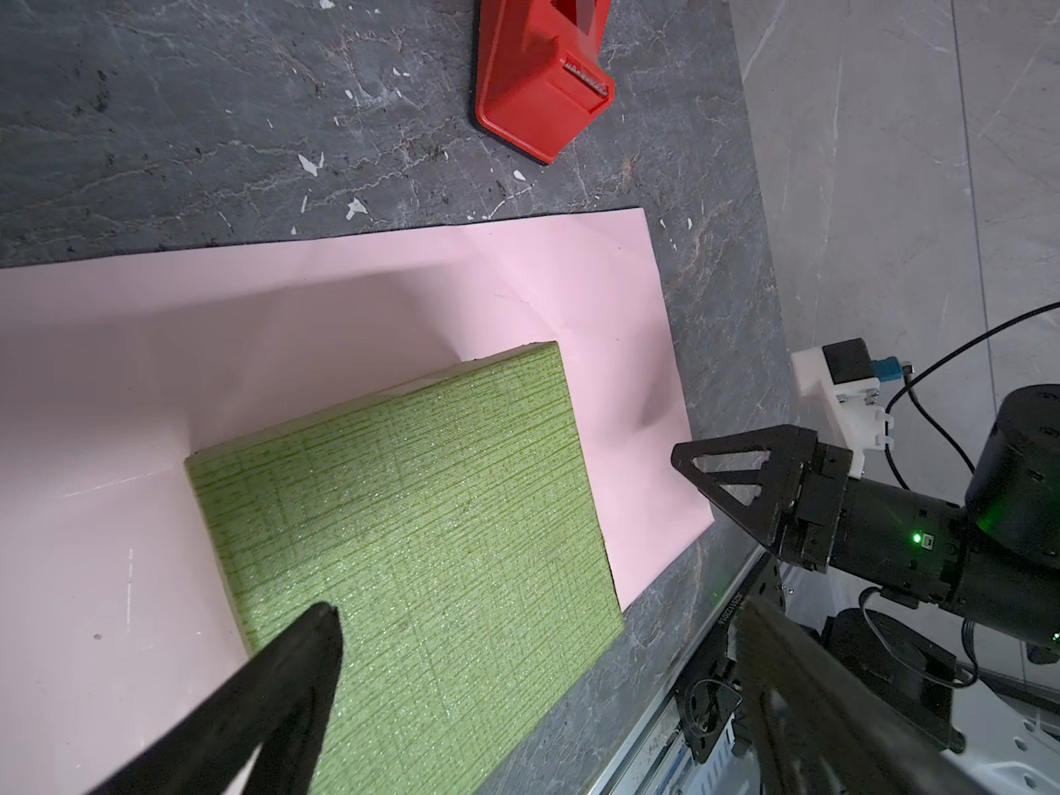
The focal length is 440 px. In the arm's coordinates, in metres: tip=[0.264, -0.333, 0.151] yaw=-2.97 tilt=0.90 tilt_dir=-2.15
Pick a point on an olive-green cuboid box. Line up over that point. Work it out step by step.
Olive-green cuboid box: at (406, 506)
Going straight down, the gripper lands at: (405, 573)
Gap right in the picture ≈ -0.001 m
Gap up in the picture ≈ 0.019 m
Picture right, in the arm's axes = (cos(yaw), sin(yaw)) = (cos(-2.97), sin(-2.97)) = (-0.985, -0.171)
Picture up, in the arm's axes = (-sin(yaw), cos(yaw)) = (0.171, -0.985)
Move = gap right × picture right + gap up × picture up = -0.001 × (-0.985, -0.171) + 0.019 × (0.171, -0.985) = (0.004, -0.019) m
New position = tip + move = (0.264, -0.333) + (0.004, -0.019) = (0.268, -0.352) m
Length of the move = √(0.004² + (-0.019)²) = 0.019 m
Lined up before moving (within 0.02 m)? 0.019 < 0.02, so yes
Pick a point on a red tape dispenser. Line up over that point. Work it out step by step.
Red tape dispenser: at (543, 87)
Going straight down, the gripper lands at: (405, 573)
Gap right in the picture ≈ 0.074 m
Gap up in the picture ≈ 0.211 m
Picture right, in the arm's axes = (cos(yaw), sin(yaw)) = (cos(-2.97), sin(-2.97)) = (-0.985, -0.171)
Picture up, in the arm's axes = (-sin(yaw), cos(yaw)) = (0.171, -0.985)
Move = gap right × picture right + gap up × picture up = 0.074 × (-0.985, -0.171) + 0.211 × (0.171, -0.985) = (-0.037, -0.220) m
New position = tip + move = (0.264, -0.333) + (-0.037, -0.220) = (0.227, -0.553) m
Length of the move = √((-0.037)² + (-0.220)²) = 0.223 m
Lined up before moving (within 0.02 m)? 0.223 ≥ 0.02, so no
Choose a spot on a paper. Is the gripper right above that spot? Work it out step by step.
Paper: at (84, 371)
Going straight down, the gripper lands at: (405, 573)
Gap right in the picture ≈ -0.083 m
Gap up in the picture ≈ 0.061 m
Picture right, in the arm's axes = (cos(yaw), sin(yaw)) = (cos(-2.97), sin(-2.97)) = (-0.985, -0.171)
Picture up, in the arm's axes = (-sin(yaw), cos(yaw)) = (0.171, -0.985)
Move = gap right × picture right + gap up × picture up = -0.083 × (-0.985, -0.171) + 0.061 × (0.171, -0.985) = (0.092, -0.046) m
New position = tip + move = (0.264, -0.333) + (0.092, -0.046) = (0.356, -0.379) m
Length of the move = √(0.092² + (-0.046)²) = 0.103 m
Lined up (within 0.02 m)? 0.103 ≥ 0.02, so no
